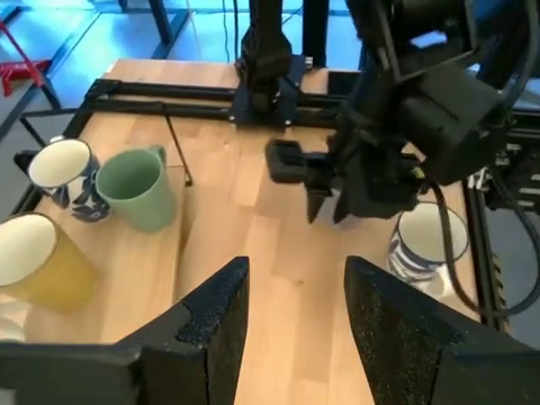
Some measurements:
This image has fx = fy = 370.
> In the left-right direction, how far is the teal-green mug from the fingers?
7.7 in left
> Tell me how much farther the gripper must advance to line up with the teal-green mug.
15.6 in
